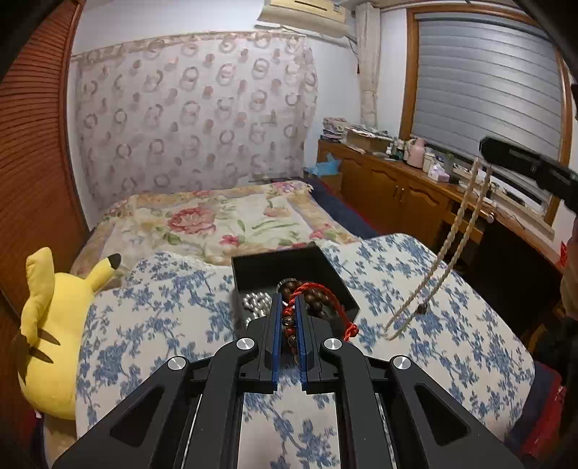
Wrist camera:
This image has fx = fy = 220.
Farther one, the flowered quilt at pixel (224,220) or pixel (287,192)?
pixel (287,192)
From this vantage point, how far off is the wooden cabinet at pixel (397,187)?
about 141.6 centimetres
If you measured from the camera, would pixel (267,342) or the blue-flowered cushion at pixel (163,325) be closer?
pixel (267,342)
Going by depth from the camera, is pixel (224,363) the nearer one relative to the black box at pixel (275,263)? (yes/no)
yes
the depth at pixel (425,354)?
about 23.5 centimetres
